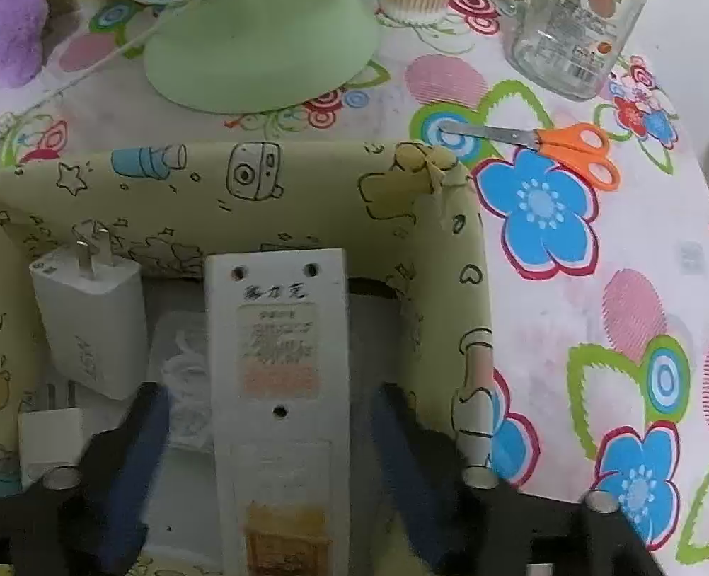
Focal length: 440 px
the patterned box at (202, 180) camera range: 12.7 centimeters
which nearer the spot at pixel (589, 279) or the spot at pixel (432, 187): The spot at pixel (432, 187)
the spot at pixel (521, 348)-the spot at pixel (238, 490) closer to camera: The spot at pixel (238, 490)
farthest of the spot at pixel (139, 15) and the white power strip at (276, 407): The spot at pixel (139, 15)
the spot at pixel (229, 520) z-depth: 12.2 centimeters
